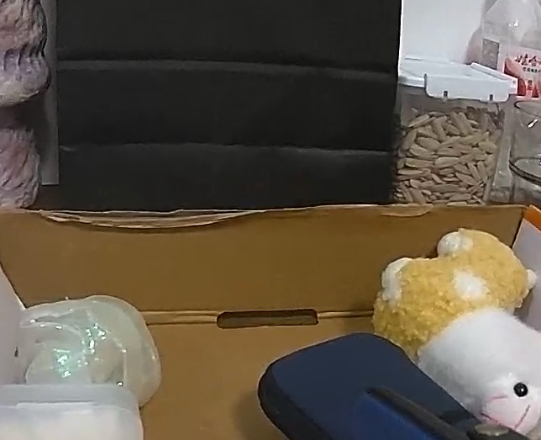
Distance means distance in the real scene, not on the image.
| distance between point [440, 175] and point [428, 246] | 167 millimeters |
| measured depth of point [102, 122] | 449 millimeters |
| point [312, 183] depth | 489 millimeters |
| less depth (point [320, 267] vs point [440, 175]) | point [320, 267] |
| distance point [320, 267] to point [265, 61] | 174 millimeters |
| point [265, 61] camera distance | 454 millimeters |
